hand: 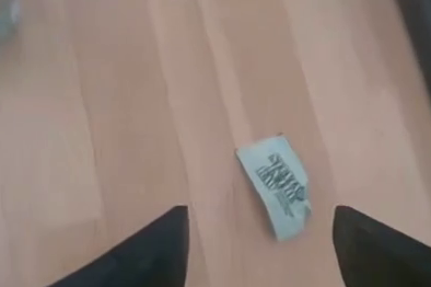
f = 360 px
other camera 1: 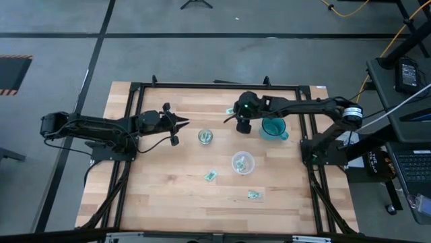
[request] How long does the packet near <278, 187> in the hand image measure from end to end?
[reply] 2.3 inches
